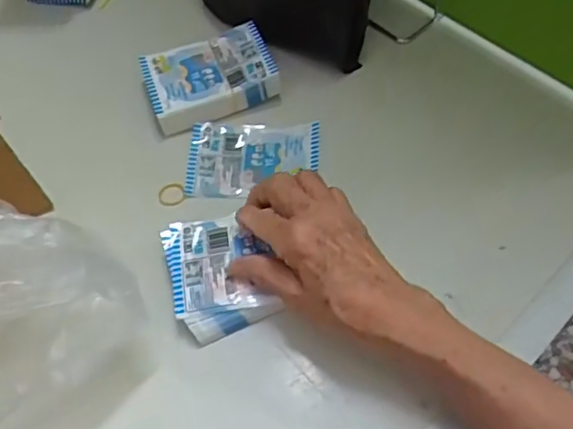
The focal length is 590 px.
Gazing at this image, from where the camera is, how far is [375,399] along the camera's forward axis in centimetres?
38.7

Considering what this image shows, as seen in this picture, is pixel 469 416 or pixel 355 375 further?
pixel 355 375

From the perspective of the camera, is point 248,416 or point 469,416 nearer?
point 469,416

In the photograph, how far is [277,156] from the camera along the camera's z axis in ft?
1.56

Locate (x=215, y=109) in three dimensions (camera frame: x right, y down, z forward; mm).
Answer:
(-58, -86, 486)

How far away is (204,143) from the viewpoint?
0.48 m

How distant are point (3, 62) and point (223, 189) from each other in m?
0.29

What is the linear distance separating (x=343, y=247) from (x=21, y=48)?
416 mm

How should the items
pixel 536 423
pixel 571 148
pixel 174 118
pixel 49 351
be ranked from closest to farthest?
pixel 536 423, pixel 49 351, pixel 571 148, pixel 174 118

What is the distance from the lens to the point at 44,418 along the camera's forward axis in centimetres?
35.9

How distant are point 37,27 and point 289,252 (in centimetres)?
38.9

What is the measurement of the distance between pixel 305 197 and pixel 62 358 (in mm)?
179

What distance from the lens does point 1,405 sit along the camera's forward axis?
0.36 m

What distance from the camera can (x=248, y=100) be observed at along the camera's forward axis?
495 millimetres

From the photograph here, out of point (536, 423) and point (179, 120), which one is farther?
point (179, 120)

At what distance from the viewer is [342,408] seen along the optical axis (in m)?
0.38

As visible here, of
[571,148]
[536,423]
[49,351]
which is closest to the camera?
[536,423]

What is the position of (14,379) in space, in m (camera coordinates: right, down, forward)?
(-0.165, 0.100, 0.360)

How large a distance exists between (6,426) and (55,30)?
1.274 ft

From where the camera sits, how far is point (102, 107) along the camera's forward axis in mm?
588

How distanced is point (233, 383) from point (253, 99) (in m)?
0.23

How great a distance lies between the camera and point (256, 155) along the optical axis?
480 millimetres

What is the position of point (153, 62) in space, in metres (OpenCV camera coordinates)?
(-0.112, -0.128, 0.499)
